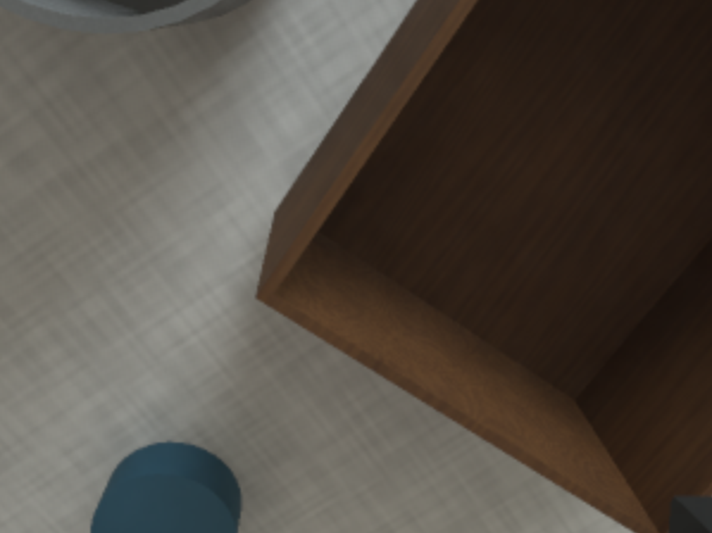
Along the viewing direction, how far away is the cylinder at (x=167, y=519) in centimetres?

27.6 cm

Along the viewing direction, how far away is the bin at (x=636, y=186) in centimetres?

26.8 cm

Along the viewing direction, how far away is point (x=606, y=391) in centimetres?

27.5 cm

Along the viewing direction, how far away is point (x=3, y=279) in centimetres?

27.3 cm

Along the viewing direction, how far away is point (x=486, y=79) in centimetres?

25.7 cm

